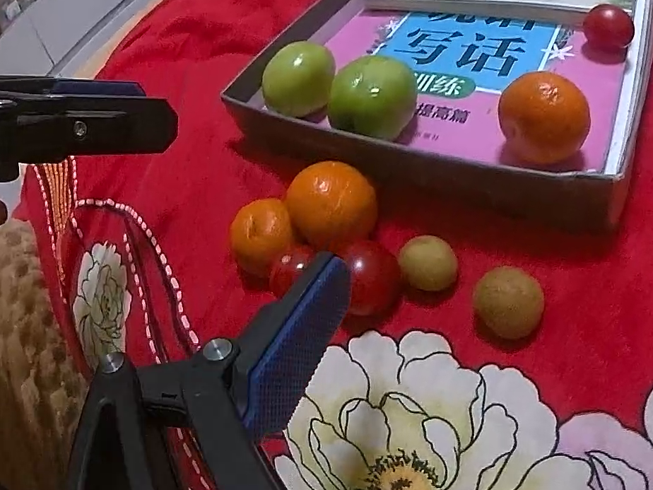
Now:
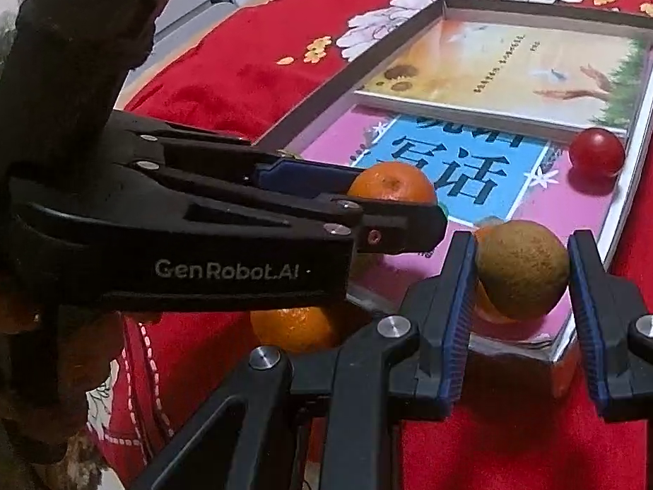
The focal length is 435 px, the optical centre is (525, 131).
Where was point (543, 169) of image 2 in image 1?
[558, 45]
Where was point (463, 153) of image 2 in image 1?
[480, 37]
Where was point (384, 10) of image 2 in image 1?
out of view
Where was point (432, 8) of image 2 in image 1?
out of view
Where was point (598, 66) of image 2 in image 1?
out of view
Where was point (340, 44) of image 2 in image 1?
out of view
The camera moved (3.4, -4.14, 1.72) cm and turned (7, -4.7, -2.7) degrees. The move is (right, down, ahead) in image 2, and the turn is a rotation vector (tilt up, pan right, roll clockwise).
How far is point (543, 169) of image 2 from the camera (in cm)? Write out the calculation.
In image 1: (558, 45)
Lens distortion: small
Without the rotation = (558, 45) rotated by (-7, 4.7, 2.7) degrees = (596, 101)
Disparity in y = 101 − 169 = -68 px
Pixels from centre = 101 − 131 = -30 px
Depth = (focal length × move down − pixels from centre × move ahead) ÷ disparity = (435 × (-4.14) − (-30) × 1.72) ÷ (-68) = (-1800.9 − (-51.6)) ÷ (-68) = -1749.3 ÷ (-68) = 25.7 cm
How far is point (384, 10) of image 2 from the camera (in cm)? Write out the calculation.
In image 1: out of view, so can't triangulate
Estimated depth ≈ 45.4 cm
